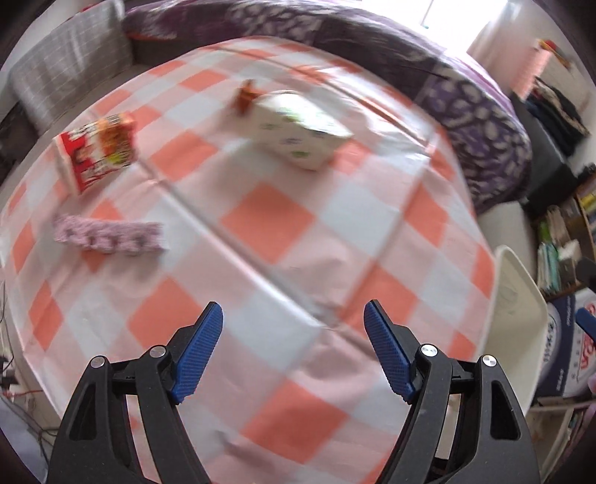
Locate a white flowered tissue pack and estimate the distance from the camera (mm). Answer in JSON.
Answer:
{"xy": [300, 130], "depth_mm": 171}

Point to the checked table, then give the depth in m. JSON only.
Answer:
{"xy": [268, 220], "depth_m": 0.177}

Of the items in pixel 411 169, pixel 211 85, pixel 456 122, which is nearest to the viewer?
pixel 411 169

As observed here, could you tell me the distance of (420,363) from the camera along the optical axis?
0.218ft

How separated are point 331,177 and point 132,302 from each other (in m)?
0.20

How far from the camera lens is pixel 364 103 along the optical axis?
250 mm

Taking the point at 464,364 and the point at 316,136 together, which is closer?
the point at 464,364

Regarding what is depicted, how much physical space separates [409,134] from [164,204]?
0.29m

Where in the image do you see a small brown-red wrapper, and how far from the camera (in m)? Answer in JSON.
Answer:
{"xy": [245, 95], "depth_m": 0.207}

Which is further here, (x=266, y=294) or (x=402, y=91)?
(x=402, y=91)

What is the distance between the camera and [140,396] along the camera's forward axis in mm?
47

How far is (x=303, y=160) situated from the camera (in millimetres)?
186

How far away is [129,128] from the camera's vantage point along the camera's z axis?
15.5 cm

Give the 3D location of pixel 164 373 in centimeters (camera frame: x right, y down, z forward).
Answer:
(-4.6, 4.6, 6.3)

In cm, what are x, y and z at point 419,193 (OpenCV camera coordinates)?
(13.2, -5.6, 20.8)

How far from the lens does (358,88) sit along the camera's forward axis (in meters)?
0.27

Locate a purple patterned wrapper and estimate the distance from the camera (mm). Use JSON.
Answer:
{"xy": [110, 235], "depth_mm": 141}

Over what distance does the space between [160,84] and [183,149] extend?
17.5cm

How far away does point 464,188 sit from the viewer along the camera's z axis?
26.2cm

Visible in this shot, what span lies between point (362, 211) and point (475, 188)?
1.114 feet

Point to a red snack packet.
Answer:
(98, 149)

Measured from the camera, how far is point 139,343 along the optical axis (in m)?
0.13
